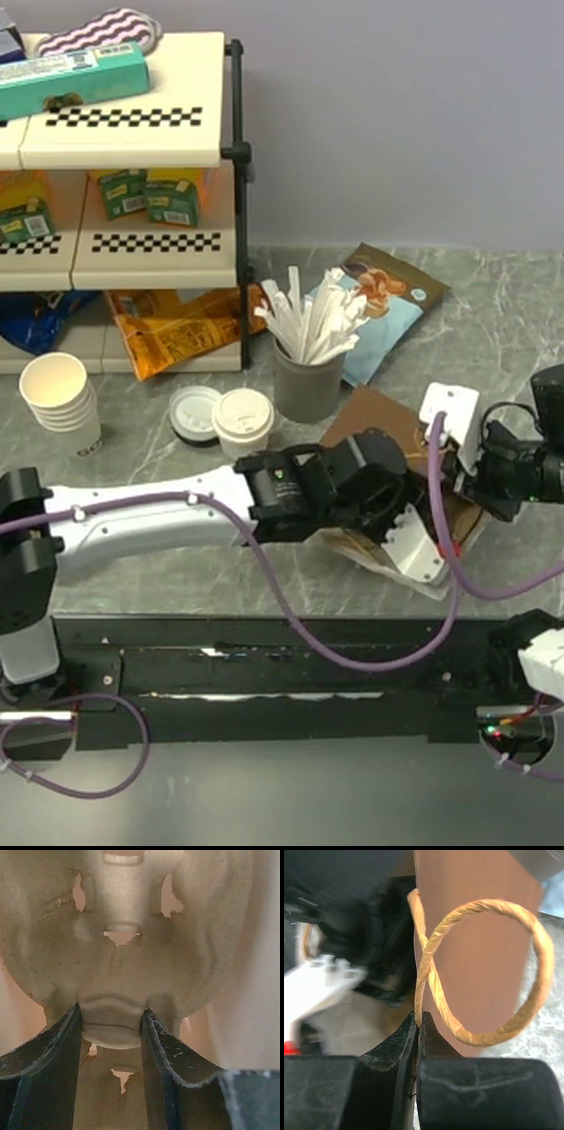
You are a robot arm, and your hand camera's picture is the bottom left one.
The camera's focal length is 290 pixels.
* **the grey moulded pulp cup carrier @ (40, 912) / point (168, 1015) distance:** 79 mm
* **measured distance point (83, 976) to point (103, 966):** 12 mm
* **Distance (point (78, 971), point (94, 947)):** 17 mm
* **point (168, 1015) depth estimate:** 143 mm
* **camera-nearest of point (94, 947) and the grey moulded pulp cup carrier @ (40, 912):** The grey moulded pulp cup carrier @ (40, 912)
* **point (54, 1013) to point (91, 899) straight line:** 63 mm
* **estimated depth of point (78, 971):** 146 mm
